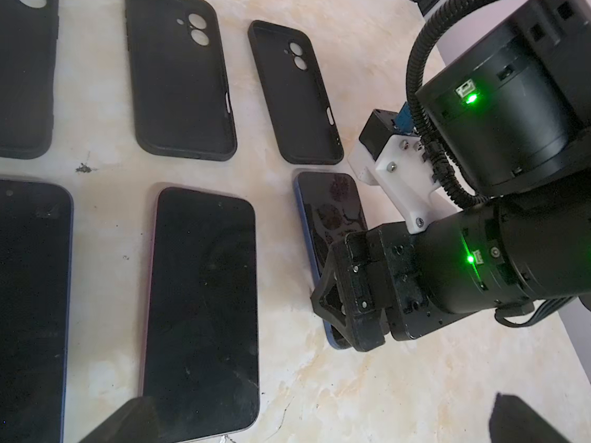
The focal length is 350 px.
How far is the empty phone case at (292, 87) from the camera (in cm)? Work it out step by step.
Actual span ≈ 15.5 cm
Edges: (274, 24), (315, 164)
Apparent span = sqrt((315 - 274)^2 + (164 - 24)^2) = 146 px
Distance = focal length * actual span / apparent span = 350 * 15.5 / 146 = 37.2 cm
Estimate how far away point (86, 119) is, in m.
0.234
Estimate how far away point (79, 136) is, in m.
0.228
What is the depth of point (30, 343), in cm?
17.3
